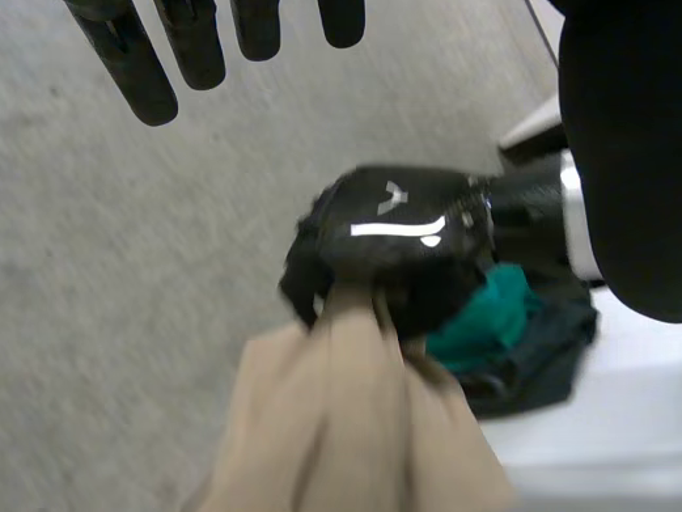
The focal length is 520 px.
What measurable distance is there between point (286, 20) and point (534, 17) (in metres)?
1.717

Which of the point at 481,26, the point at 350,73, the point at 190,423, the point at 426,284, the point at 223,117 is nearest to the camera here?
the point at 426,284

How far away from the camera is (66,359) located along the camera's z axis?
61.6cm

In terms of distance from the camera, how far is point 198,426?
0.709m

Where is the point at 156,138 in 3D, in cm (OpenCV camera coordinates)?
(-28.0, -17.9, 78.3)

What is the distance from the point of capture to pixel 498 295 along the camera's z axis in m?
0.532

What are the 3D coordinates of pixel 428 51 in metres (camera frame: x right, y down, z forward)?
(0.262, -0.610, 1.506)

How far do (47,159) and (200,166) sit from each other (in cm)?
22.4

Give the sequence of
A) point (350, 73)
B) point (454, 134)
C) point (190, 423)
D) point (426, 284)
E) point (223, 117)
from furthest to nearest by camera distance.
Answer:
point (454, 134)
point (350, 73)
point (223, 117)
point (190, 423)
point (426, 284)

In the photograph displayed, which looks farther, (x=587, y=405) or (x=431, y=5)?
(x=431, y=5)

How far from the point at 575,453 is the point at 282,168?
27.01 inches

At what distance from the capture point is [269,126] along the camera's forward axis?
3.144 feet

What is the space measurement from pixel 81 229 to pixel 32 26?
290mm

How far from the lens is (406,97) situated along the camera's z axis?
52.73 inches

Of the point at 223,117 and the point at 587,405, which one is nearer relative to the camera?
the point at 587,405

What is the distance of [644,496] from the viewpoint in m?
0.369

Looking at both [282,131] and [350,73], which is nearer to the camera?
[282,131]

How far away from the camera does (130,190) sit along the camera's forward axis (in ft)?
2.397

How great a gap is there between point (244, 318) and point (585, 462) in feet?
1.725

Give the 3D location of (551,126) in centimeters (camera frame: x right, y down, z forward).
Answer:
(66.4, -40.9, 158.3)

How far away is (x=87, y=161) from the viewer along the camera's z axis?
69.8 cm

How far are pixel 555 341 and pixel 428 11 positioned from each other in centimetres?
136.6

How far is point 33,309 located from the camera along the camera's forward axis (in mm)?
605
